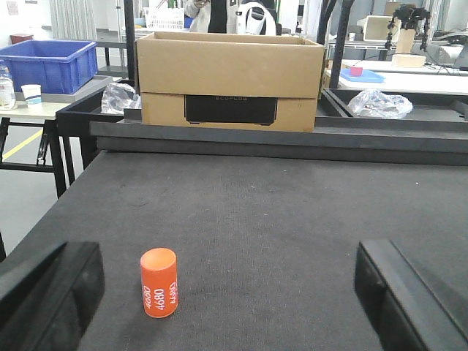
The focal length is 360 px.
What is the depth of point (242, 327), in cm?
47.4
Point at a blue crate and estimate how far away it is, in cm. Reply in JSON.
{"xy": [59, 65], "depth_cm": 149.9}
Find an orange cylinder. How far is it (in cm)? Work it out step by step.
Pixel: (158, 262)
Edges: (157, 248), (161, 317)
Apparent span = sqrt((161 - 157)^2 + (317 - 248)^2) = 69 px
Real span ≈ 9.0 cm
Distance = focal length * real span / apparent span = 360 * 9.0 / 69 = 47.0 cm
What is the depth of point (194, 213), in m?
0.714
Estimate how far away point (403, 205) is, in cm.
78.0
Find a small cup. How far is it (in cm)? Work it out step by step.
Pixel: (31, 91)
Edges: (30, 84), (32, 106)
Apparent span = sqrt((32 - 30)^2 + (106 - 84)^2) = 22 px
Real span ≈ 8.8 cm
Distance = focal length * real span / apparent span = 360 * 8.8 / 22 = 144.0 cm
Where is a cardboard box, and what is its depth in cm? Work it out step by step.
Pixel: (212, 80)
Edges: (138, 77), (319, 85)
Apparent span = sqrt((319 - 138)^2 + (85 - 77)^2) = 181 px
Real span ≈ 45.9 cm
Distance = focal length * real span / apparent span = 360 * 45.9 / 181 = 91.3 cm
